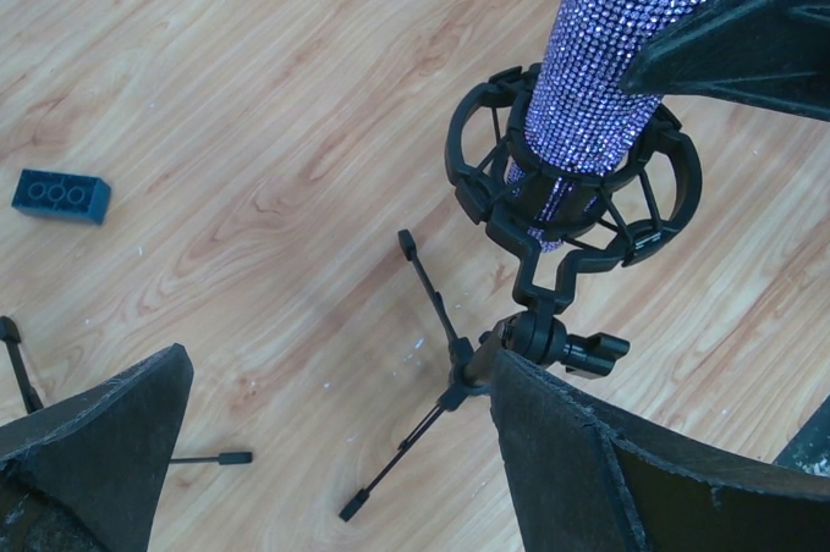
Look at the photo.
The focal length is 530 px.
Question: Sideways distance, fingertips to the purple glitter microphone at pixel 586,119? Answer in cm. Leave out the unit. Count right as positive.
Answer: +8

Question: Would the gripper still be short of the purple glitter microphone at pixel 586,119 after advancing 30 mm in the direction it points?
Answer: yes

